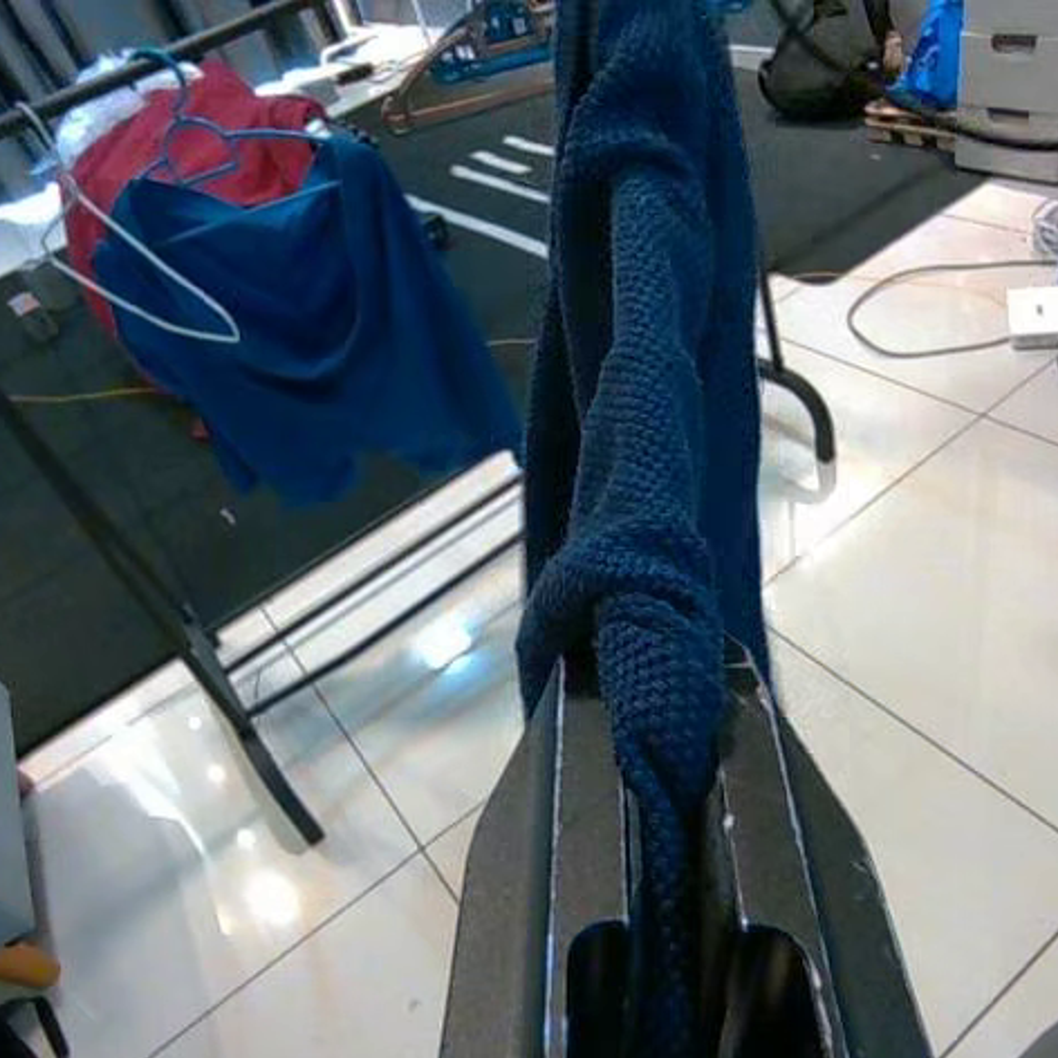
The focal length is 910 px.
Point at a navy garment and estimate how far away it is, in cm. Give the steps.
Pixel: (362, 357)
Edge pixels: (141, 361), (452, 286)
Size in pixels = √((452 - 141)² + (361 - 286)²) = 320 px
Real size ≈ 40.4 cm
Depth = focal length × real size / size in pixels = 910 × 40.4 / 320 = 114.9 cm
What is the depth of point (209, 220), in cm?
105.3
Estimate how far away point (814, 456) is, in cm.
147.8
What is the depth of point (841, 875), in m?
0.068
